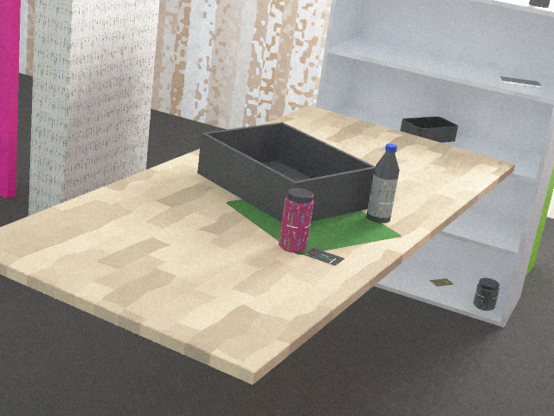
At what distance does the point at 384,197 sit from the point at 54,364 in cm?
121.1

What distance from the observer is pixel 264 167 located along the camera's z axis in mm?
2498

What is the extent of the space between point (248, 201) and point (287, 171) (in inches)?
11.57

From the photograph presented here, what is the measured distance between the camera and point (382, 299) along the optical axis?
146.39 inches

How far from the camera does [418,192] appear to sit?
2.813m

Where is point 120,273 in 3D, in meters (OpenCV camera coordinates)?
(-0.342, 0.143, 2.107)

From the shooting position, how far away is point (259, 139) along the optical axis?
9.267 feet

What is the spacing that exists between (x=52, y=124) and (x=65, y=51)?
11.62 inches

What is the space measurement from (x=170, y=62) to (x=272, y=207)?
121.91 inches

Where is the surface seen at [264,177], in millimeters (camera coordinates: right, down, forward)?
(-33, -80, 2504)

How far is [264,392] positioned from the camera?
3.025m

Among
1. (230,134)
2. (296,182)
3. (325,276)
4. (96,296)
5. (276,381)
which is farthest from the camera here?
(276,381)

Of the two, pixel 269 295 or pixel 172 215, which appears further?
pixel 172 215

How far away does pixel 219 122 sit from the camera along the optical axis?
213.04 inches

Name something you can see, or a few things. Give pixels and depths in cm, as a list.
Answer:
- bottle [383, 186]: 252.2 cm
- jar [296, 220]: 228.0 cm

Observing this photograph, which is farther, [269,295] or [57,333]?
[57,333]

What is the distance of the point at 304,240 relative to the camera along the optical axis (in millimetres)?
2310

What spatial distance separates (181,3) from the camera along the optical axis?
5287 millimetres
